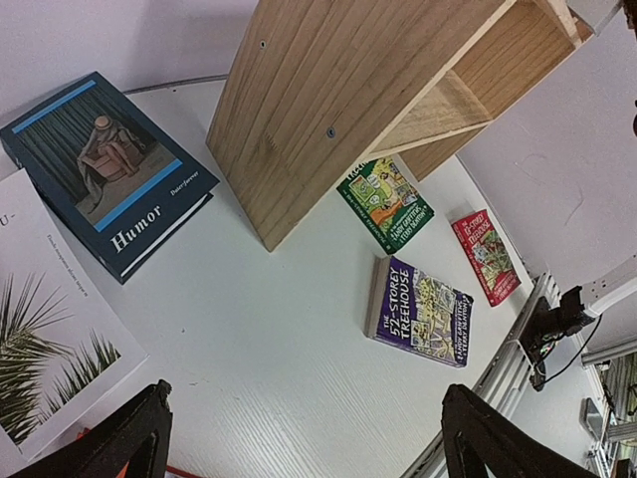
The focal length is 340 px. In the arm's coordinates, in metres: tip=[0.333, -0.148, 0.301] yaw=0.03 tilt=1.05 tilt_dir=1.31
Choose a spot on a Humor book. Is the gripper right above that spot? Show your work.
Humor book: at (109, 179)
Spot straight below the gripper: (188, 407)
Offset right in the image ≈ -0.140 m
Offset up in the image ≈ 0.232 m
Image right, in the arm's axes = (cos(yaw), sin(yaw)) = (cos(0.03), sin(0.03)) = (1.000, 0.030)
Image up, in the arm's axes = (-sin(yaw), cos(yaw)) = (-0.030, 1.000)
Move = offset right × image right + offset up × image up = -0.140 × (1.000, 0.030) + 0.232 × (-0.030, 1.000) = (-0.147, 0.228) m
Target = tip + move = (0.333, -0.148) + (-0.147, 0.228) = (0.186, 0.080) m
Distance to move = √((-0.147)² + 0.228²) = 0.271 m
Lined up (within 0.02 m)? 0.271 ≥ 0.02, so no
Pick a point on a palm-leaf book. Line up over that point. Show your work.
Palm-leaf book: at (51, 339)
Spot straight below the gripper: (188, 407)
Offset right in the image ≈ -0.153 m
Offset up in the image ≈ 0.039 m
Image right, in the arm's axes = (cos(yaw), sin(yaw)) = (cos(0.03), sin(0.03)) = (1.000, 0.030)
Image up, in the arm's axes = (-sin(yaw), cos(yaw)) = (-0.030, 1.000)
Move = offset right × image right + offset up × image up = -0.153 × (1.000, 0.030) + 0.039 × (-0.030, 1.000) = (-0.154, 0.034) m
Target = tip + move = (0.333, -0.148) + (-0.154, 0.034) = (0.179, -0.114) m
Distance to move = √((-0.154)² + 0.034²) = 0.158 m
Already lined up (within 0.02 m)? 0.158 ≥ 0.02, so no
